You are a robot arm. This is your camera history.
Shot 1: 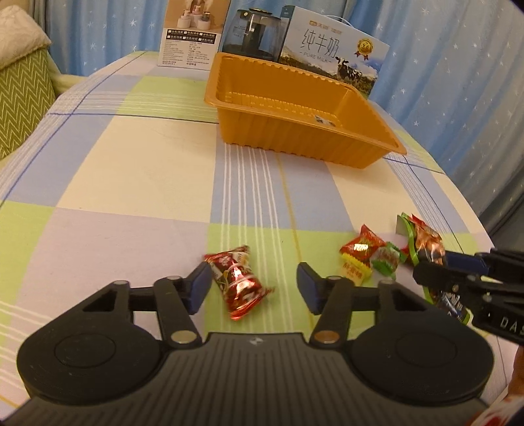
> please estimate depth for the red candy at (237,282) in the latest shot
~6.1 in
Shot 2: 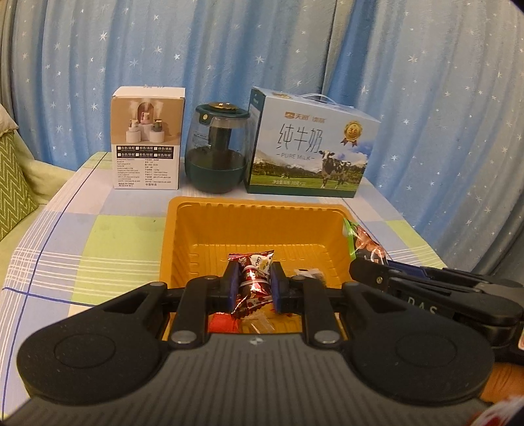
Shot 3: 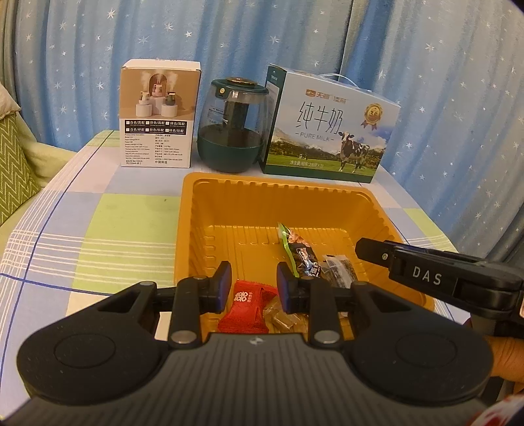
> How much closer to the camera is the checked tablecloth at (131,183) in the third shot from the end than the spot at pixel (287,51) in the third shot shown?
14.8 in
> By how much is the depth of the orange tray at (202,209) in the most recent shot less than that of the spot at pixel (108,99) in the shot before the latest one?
15.3 in
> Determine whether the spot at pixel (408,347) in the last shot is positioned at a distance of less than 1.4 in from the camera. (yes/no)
no
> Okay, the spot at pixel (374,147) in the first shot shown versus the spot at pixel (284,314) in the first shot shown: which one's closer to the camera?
the spot at pixel (284,314) in the first shot shown
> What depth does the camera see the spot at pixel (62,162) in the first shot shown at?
~8.0 in
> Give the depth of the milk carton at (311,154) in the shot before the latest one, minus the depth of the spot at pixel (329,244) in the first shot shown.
10.5 in
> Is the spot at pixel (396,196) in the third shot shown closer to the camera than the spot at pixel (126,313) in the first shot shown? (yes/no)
no
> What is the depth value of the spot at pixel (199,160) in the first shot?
~10.2 in
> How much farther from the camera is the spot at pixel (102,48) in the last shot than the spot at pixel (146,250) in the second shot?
9.5 in
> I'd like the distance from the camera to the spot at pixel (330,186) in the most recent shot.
~13.3 in
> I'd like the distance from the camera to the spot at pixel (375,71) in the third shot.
~21.4 in
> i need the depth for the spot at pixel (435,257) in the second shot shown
~17.0 in
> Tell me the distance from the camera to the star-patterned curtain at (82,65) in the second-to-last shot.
~24.9 in
